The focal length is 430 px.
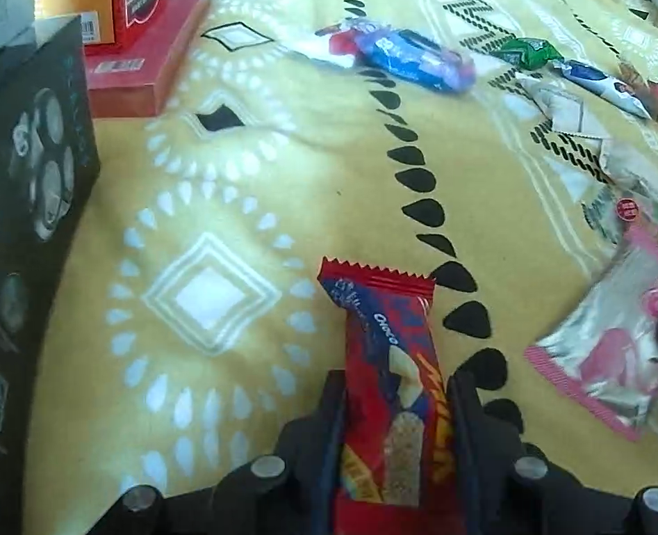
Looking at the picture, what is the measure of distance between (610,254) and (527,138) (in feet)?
0.299

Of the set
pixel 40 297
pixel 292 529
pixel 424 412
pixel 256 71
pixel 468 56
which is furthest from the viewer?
pixel 468 56

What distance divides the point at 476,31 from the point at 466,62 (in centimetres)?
11.7

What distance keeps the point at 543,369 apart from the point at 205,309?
0.381 ft

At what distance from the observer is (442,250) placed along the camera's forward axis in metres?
0.162

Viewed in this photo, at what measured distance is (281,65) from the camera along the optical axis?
0.750ft

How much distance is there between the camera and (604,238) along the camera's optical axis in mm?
185

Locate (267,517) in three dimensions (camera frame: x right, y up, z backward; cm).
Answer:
(-1.3, -4.5, -6.8)

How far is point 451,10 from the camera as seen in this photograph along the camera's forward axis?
35.6 centimetres

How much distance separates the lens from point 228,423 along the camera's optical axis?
11.1 cm

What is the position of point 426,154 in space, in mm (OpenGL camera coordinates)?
(46, 55, -198)

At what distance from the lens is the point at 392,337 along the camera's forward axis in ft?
0.358

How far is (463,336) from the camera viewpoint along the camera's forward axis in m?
0.139

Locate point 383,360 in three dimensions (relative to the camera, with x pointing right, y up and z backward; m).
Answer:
(0.013, -0.023, -0.105)

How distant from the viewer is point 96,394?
11.0 cm

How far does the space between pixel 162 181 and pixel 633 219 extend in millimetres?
235

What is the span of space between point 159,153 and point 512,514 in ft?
0.586

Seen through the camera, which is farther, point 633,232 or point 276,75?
point 276,75

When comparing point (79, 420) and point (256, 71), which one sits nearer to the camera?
point (79, 420)

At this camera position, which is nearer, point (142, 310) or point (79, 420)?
point (79, 420)

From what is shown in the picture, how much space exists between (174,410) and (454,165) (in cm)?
16.3

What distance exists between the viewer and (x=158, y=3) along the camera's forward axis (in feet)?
0.742

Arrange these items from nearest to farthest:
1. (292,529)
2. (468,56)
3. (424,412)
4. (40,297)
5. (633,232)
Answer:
(292,529) < (424,412) < (40,297) < (633,232) < (468,56)
